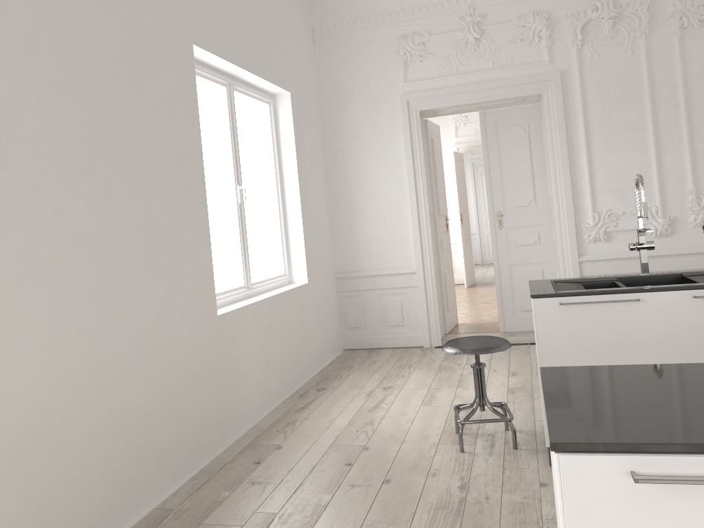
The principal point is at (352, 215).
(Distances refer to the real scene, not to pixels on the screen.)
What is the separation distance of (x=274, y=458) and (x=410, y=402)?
3.99 feet

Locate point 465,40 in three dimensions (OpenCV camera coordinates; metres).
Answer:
(1.13, -1.74, 6.03)

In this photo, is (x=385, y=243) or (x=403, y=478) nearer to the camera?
(x=403, y=478)

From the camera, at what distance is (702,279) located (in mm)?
3155

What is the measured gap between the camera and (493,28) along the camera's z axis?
5991mm

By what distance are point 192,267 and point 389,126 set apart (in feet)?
10.5

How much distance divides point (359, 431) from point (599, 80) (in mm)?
3981

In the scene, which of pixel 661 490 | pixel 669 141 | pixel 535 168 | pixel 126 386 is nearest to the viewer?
pixel 661 490

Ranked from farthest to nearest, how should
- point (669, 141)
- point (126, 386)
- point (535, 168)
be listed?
point (535, 168) → point (669, 141) → point (126, 386)

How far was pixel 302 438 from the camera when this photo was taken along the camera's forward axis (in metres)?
3.88

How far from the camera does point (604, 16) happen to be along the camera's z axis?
5674mm

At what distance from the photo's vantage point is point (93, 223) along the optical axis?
287 centimetres

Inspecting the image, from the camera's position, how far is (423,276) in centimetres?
620

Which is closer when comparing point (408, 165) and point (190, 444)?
point (190, 444)

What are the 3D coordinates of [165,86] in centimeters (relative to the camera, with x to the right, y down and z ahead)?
(-110, -76, 358)

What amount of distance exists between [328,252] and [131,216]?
3297 millimetres

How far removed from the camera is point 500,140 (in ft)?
21.5

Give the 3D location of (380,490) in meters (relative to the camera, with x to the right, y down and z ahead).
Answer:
(0.14, 1.37, 3.03)

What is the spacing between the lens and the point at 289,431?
4034 mm

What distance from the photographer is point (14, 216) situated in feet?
7.96

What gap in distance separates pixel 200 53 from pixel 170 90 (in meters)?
0.65

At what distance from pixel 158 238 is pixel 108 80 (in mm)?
874

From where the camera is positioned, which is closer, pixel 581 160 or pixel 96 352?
pixel 96 352
